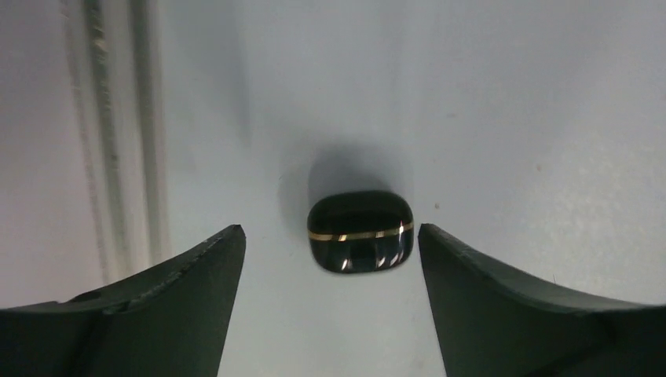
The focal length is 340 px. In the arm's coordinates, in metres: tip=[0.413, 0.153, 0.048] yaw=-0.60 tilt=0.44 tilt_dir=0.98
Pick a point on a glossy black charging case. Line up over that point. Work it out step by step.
Glossy black charging case: pixel (360, 232)
Going straight down, the gripper lands at: (332, 215)
Gap right in the image ≈ 0.014 m
Gap up in the image ≈ -0.008 m
Image right, in the arm's axes = (cos(yaw), sin(yaw)) = (cos(-0.60), sin(-0.60)) = (0.825, -0.565)
Image up, in the arm's axes = (-sin(yaw), cos(yaw)) = (0.565, 0.825)
Move = gap right × image right + gap up × image up = 0.014 × (0.825, -0.565) + (-0.008) × (0.565, 0.825) = (0.007, -0.015) m
Target = tip + move = (0.413, 0.153) + (0.007, -0.015) = (0.420, 0.138) m
Length of the move = √(0.007² + (-0.015)²) = 0.017 m
Lined up already (within 0.02 m)? 0.017 < 0.02, so yes
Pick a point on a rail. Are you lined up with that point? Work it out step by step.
Rail: pixel (118, 141)
Going straight down, the gripper lands at: (332, 215)
Gap right in the image ≈ -0.107 m
Gap up in the image ≈ 0.031 m
Image right, in the arm's axes = (cos(yaw), sin(yaw)) = (cos(-0.60), sin(-0.60)) = (0.825, -0.565)
Image up, in the arm's axes = (-sin(yaw), cos(yaw)) = (0.565, 0.825)
Move = gap right × image right + gap up × image up = -0.107 × (0.825, -0.565) + 0.031 × (0.565, 0.825) = (-0.071, 0.086) m
Target = tip + move = (0.413, 0.153) + (-0.071, 0.086) = (0.342, 0.239) m
Length of the move = √((-0.071)² + 0.086²) = 0.112 m
Lined up (within 0.02 m)? 0.112 ≥ 0.02, so no
